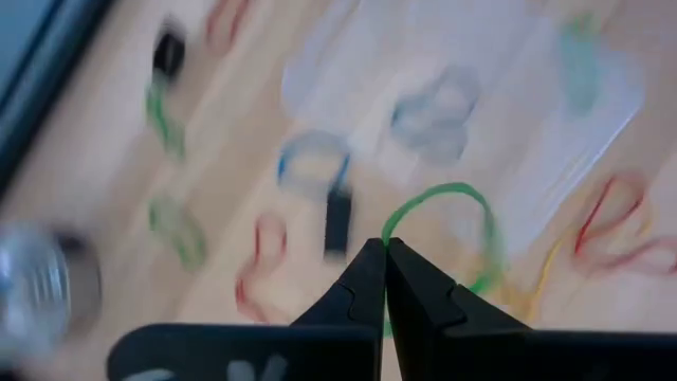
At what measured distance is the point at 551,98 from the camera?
0.932 ft

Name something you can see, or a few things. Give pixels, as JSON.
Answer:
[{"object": "green rubber band", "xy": [444, 188]}]

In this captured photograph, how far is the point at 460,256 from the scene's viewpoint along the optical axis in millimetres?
288

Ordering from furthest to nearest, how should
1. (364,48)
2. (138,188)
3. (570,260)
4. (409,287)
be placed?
(138,188), (364,48), (570,260), (409,287)

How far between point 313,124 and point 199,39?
0.150 metres

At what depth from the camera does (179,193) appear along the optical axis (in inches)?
13.21

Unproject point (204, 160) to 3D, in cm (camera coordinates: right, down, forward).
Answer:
(-13.3, -3.3, 33.3)

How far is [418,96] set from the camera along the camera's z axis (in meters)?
0.300

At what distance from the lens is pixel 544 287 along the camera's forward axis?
27.6 cm

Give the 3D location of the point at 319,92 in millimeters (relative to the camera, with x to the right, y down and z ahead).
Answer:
(-20, -94, 317)

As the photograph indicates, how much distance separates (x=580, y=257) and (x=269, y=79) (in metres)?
0.311

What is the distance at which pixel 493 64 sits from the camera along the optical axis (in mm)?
293

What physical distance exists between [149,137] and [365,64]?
22.7 cm

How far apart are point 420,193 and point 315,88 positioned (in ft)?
0.446

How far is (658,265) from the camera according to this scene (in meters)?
0.264

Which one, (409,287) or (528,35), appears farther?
(528,35)

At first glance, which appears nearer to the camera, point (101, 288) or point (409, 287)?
point (409, 287)

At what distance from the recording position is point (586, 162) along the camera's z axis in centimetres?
27.7
